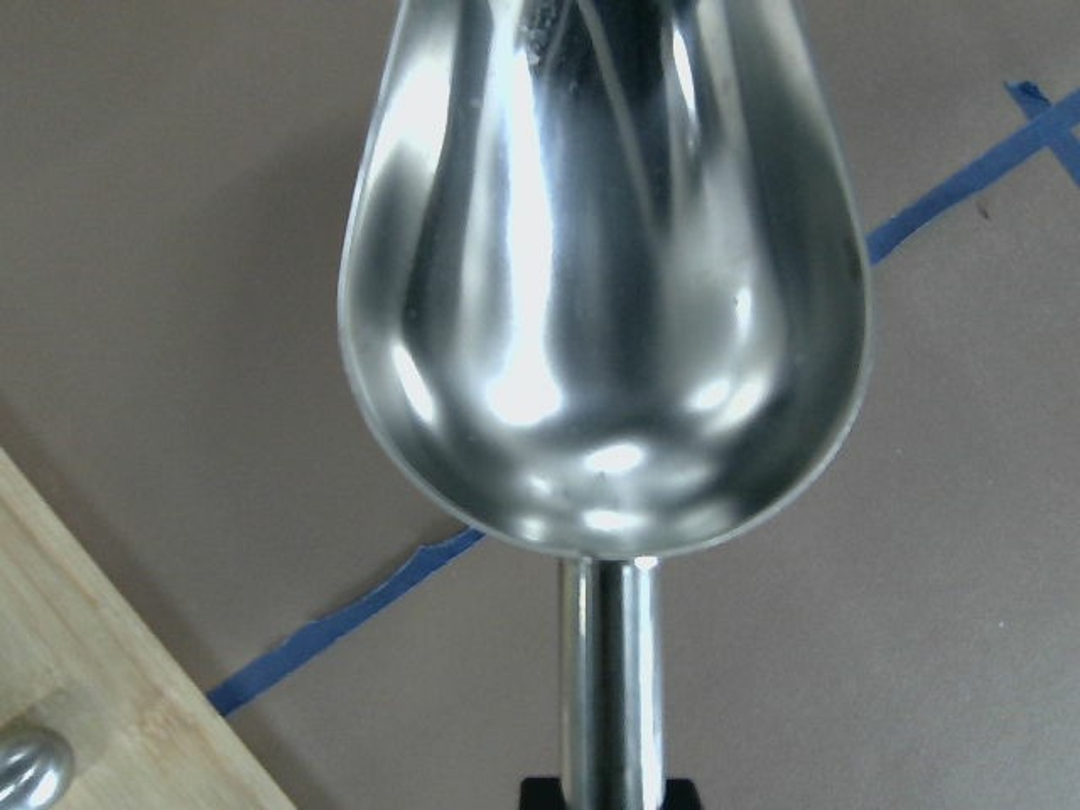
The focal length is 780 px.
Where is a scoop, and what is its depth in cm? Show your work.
Pixel: (604, 302)
Edges: (360, 404), (856, 404)
Apparent size = 856 − 360 = 496 px
True size ≈ 8.9 cm
Distance from the camera = focal length × true size / apparent size = 780 × 8.9 / 496 = 14.0 cm
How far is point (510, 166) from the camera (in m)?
0.139
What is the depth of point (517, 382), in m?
0.132
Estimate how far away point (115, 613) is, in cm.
24.0
